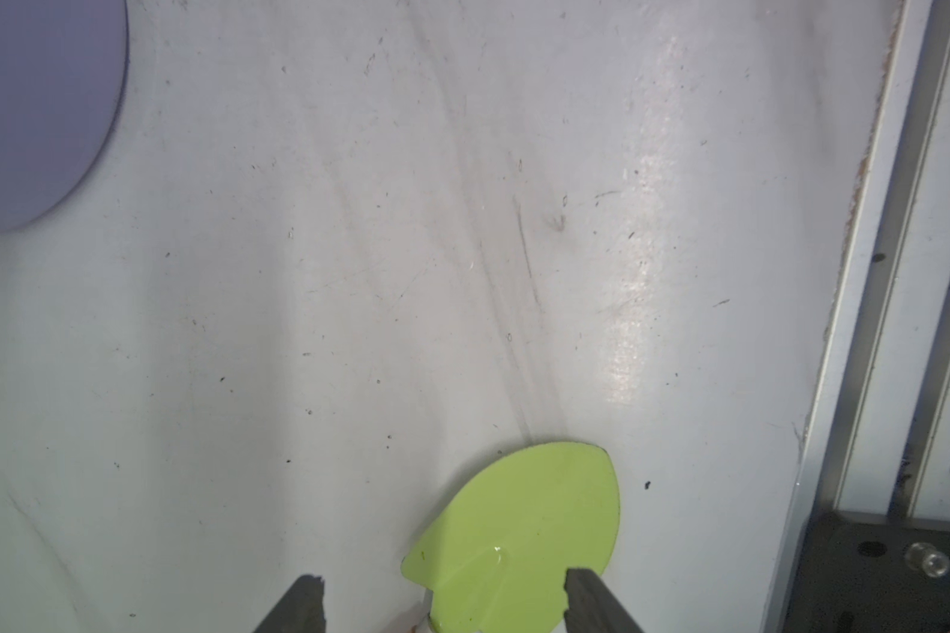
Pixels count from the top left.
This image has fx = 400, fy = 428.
does the gripper's pointing line pass within 44mm of the green trowel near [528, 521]
(yes/no)
Answer: no
